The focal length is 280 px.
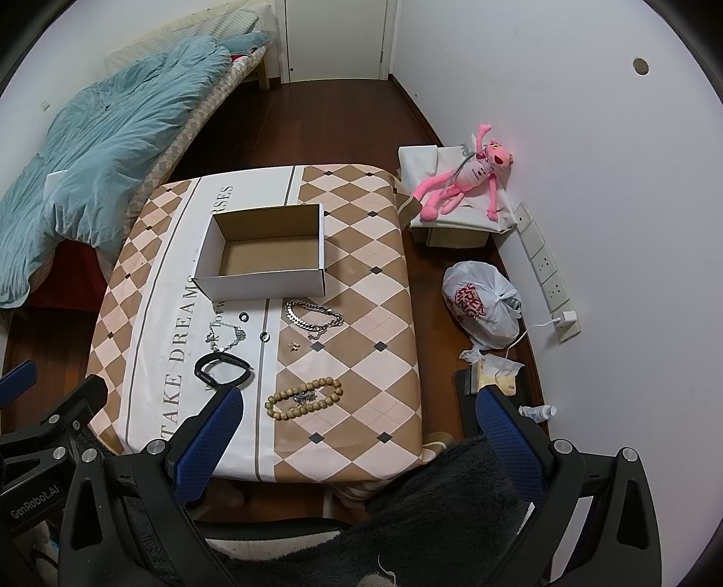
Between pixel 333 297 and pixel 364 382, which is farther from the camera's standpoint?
pixel 333 297

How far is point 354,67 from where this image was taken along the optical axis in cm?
173.5

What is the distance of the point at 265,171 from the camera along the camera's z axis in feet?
1.724

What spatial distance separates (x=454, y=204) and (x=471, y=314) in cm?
37.9

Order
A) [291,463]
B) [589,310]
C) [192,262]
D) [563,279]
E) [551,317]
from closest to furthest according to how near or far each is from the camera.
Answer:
[291,463] → [192,262] → [589,310] → [563,279] → [551,317]

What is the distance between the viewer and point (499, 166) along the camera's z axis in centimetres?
71.7

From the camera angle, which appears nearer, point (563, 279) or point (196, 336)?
point (196, 336)

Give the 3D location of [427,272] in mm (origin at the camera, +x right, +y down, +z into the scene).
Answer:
(241, -124, 957)

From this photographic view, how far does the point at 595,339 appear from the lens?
494 mm

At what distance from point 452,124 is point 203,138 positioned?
150.2 centimetres

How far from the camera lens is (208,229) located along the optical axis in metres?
0.363

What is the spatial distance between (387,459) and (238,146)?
165.0 cm

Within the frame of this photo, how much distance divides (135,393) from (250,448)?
0.689 feet

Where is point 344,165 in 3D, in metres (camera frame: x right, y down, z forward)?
(-0.031, -0.300, 0.538)

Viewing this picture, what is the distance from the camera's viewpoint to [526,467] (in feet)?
0.211

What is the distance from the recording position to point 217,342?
0.360m

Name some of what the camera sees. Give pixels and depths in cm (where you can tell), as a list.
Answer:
- silver chain (314, 319)
- wooden bead bracelet (304, 398)
- empty white cardboard box (267, 251): 42.9 cm
- black watch band (223, 365)
- power strip (547, 271): 66.4 cm
- table (362, 280): 41.5 cm

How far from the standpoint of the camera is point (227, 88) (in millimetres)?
926
